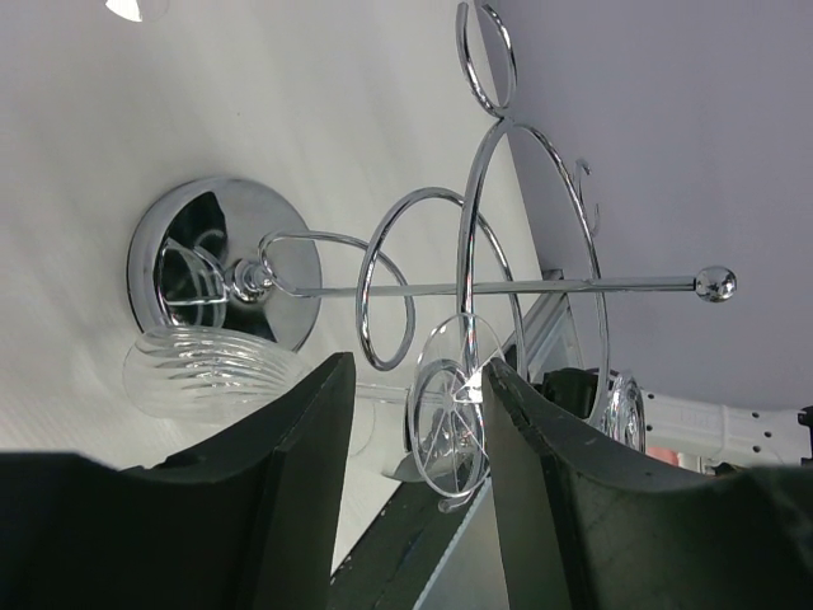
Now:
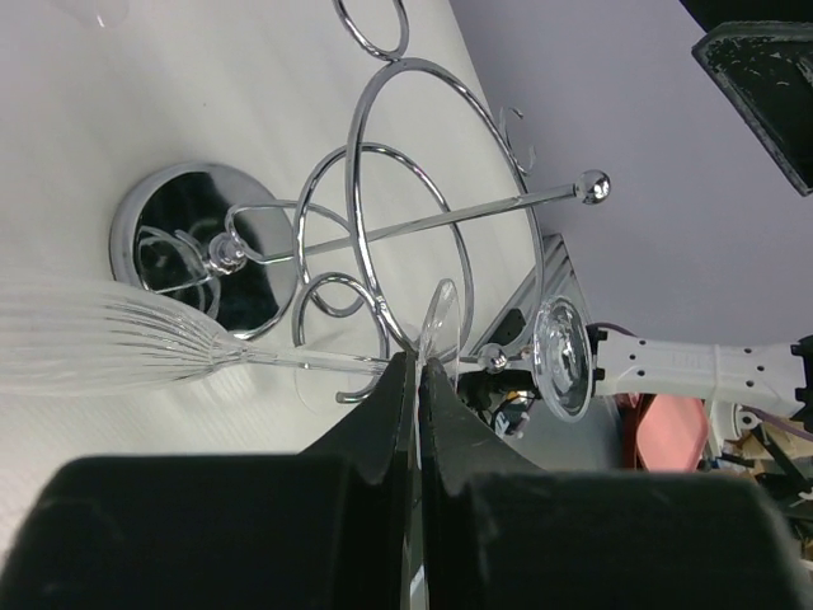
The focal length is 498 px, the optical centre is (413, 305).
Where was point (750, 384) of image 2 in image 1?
[756, 449]
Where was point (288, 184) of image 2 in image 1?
[318, 207]
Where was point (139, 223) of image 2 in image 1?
[164, 238]
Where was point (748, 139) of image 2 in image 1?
[761, 201]
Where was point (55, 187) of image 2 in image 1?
[75, 194]
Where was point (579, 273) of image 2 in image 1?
[576, 311]
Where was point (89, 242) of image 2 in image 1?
[106, 257]
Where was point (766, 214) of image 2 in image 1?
[769, 275]
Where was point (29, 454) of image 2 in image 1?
hidden
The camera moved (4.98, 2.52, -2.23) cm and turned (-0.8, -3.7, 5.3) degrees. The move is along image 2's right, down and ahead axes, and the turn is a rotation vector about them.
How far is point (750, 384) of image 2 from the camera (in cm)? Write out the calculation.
Same point in image 1: (756, 449)
Lens distortion: small
Corrected for the turn = (756, 449) rotated by (0.8, 3.7, -5.3) degrees = (817, 413)
Shift in x = 817 - 750 = 67 px
Pixels from centre = 817 - 413 = 404 px
Depth = (focal length * move right - pixels from centre * move ahead) / shift = (498 * 4.98 - 404 * (-2.23)) / 67 = (2480.04 - (-900.92)) / 67 = 3380.96 / 67 = 50.5 cm
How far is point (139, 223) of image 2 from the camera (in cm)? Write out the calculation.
Same point in image 1: (164, 238)
Lens distortion: small
Corrected for the turn = (164, 238) rotated by (0.8, 3.7, -5.3) degrees = (197, 254)
Shift in x = 197 - 139 = 58 px
Pixels from centre = 197 - 413 = -216 px
Depth = (focal length * move right - pixels from centre * move ahead) / shift = (498 * 4.98 - (-216) * (-2.23)) / 58 = (2480.04 - 481.68) / 58 = 1998.36 / 58 = 34.5 cm
